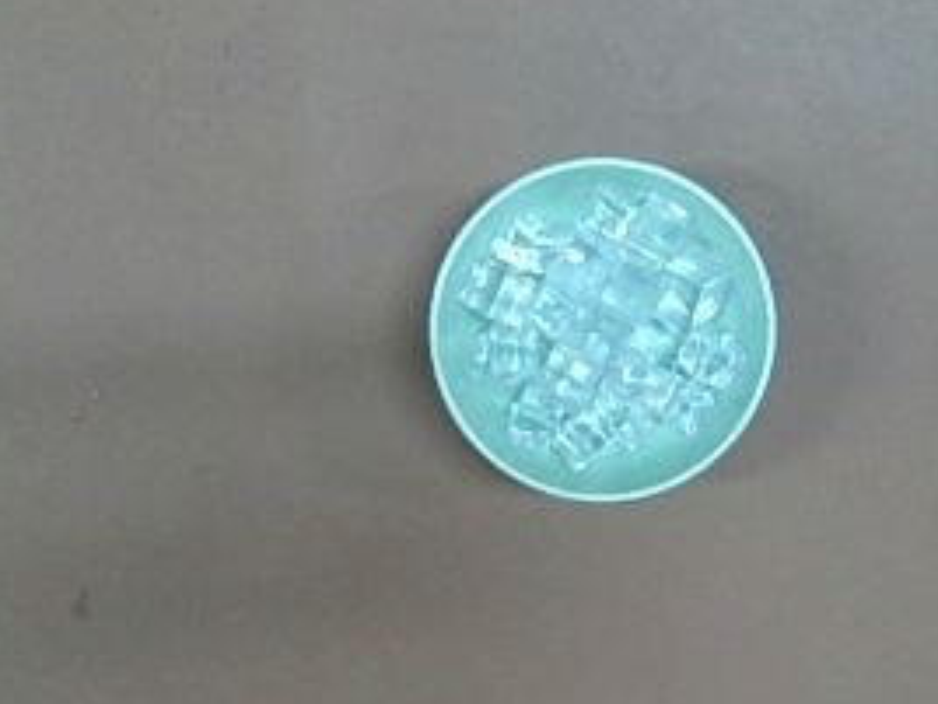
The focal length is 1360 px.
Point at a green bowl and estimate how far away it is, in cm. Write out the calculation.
Pixel: (670, 453)
Edges: (432, 329), (775, 329)
Apparent size = 775 - 432 = 343 px
Physical size: about 13.6 cm
Distance = focal length * physical size / apparent size = 1360 * 13.6 / 343 = 53.9 cm
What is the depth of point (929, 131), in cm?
56.4
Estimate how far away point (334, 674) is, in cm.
60.5
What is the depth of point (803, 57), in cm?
56.0
